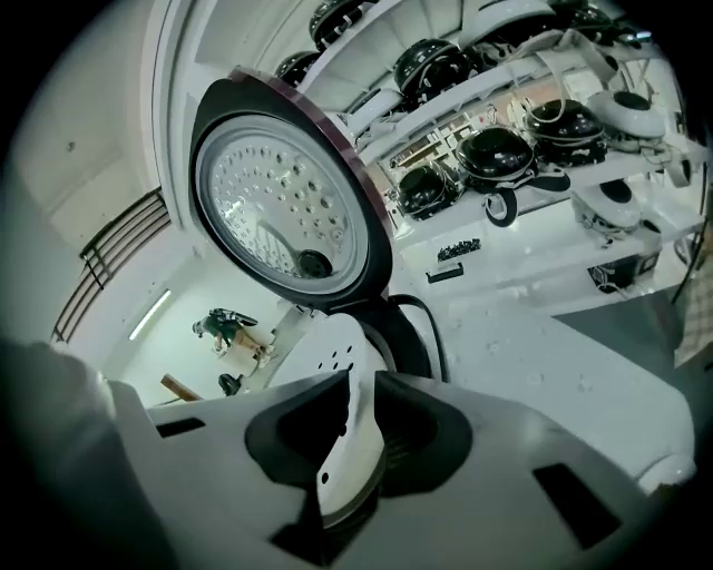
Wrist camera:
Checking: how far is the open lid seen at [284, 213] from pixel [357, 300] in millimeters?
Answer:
135 mm
